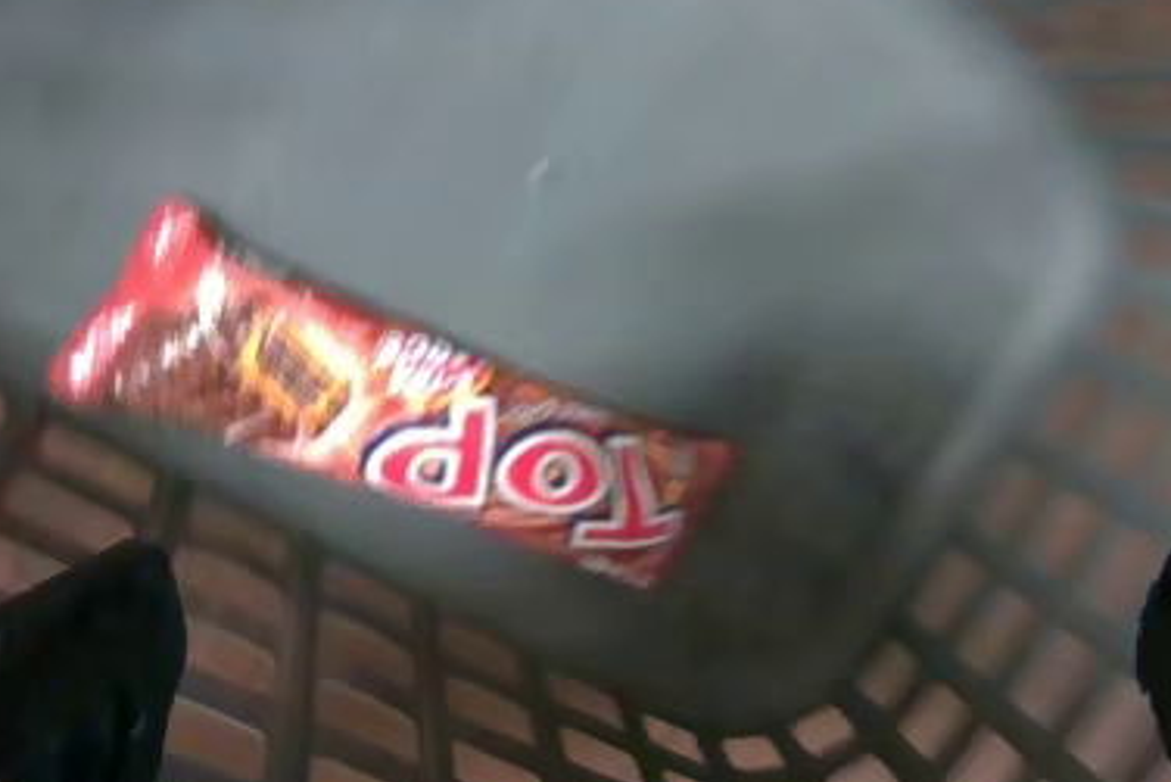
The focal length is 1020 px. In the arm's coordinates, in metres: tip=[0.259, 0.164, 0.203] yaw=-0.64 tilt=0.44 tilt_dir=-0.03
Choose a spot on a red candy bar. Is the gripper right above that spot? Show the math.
Red candy bar: at (384, 406)
Spot straight below the gripper: (396, 232)
Error right in the picture ~ -0.006 m
Error up in the picture ~ -0.044 m
Picture right, in the arm's axes = (cos(yaw), sin(yaw)) = (cos(-0.64), sin(-0.64)) = (0.802, -0.597)
Picture up, in the arm's axes = (-sin(yaw), cos(yaw)) = (0.597, 0.802)
Move = error right * picture right + error up * picture up = -0.006 * (0.802, -0.597) + (-0.044) * (0.597, 0.802) = (-0.031, -0.032) m
Target = tip + move = (0.259, 0.164) + (-0.031, -0.032) = (0.228, 0.132) m
Length of the move = sqrt((-0.031)**2 + (-0.032)**2) = 0.045 m
Lined up (within 0.02 m)? 0.045 >= 0.02, so no
